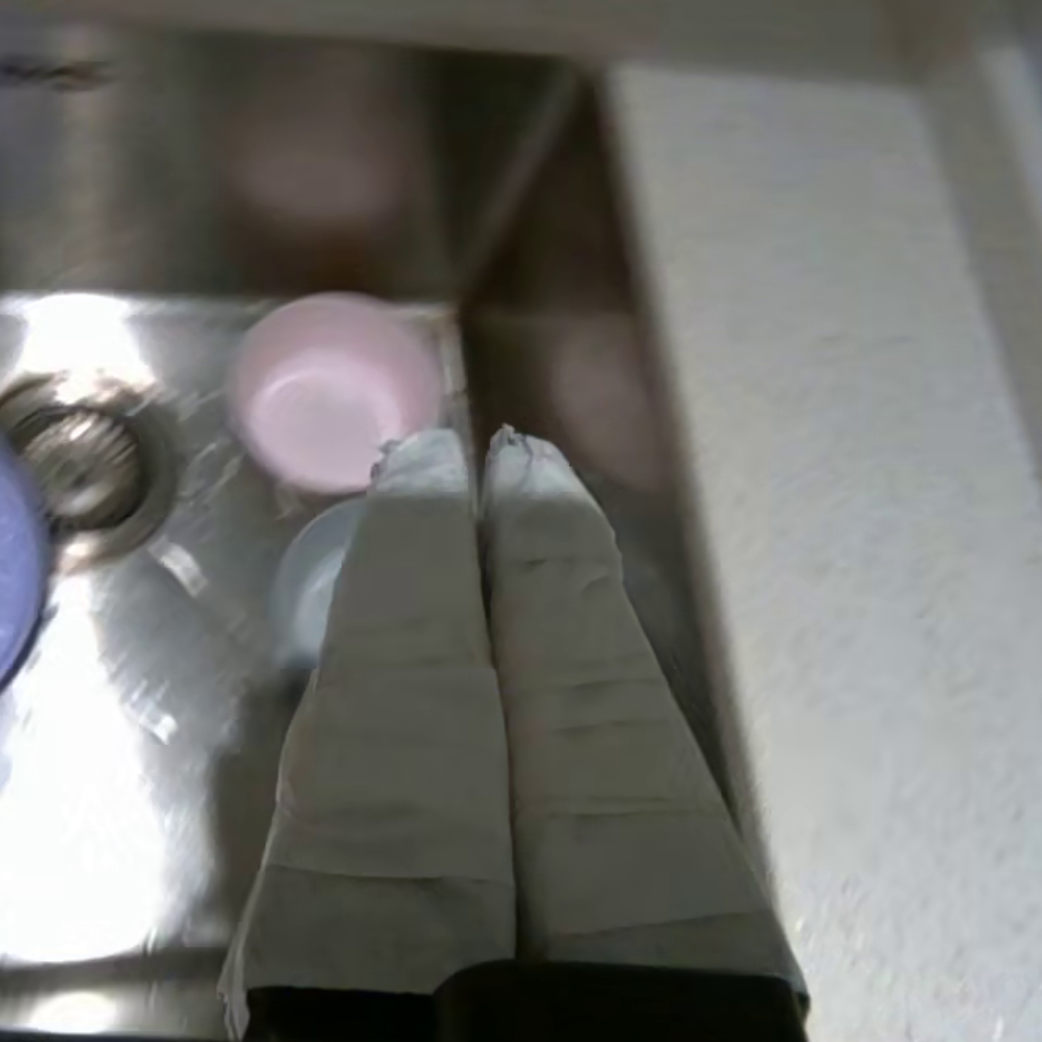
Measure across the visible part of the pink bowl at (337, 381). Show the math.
Actual size ≈ 12.1 cm
Edges: (255, 456), (402, 322)
Size in the image = √((402 − 255)² + (456 − 322)²) = 199 px
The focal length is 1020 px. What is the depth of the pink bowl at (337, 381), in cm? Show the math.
Depth = focal length × actual size / size in the image = 1020 × 12.1 / 199 = 62.0 cm
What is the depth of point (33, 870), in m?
0.51
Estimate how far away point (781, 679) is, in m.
0.38
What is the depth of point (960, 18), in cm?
50.2
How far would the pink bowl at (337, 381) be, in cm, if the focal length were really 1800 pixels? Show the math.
Depth = focal length × actual size / size in the image = 1800 × 12.1 / 199 = 109.4 cm
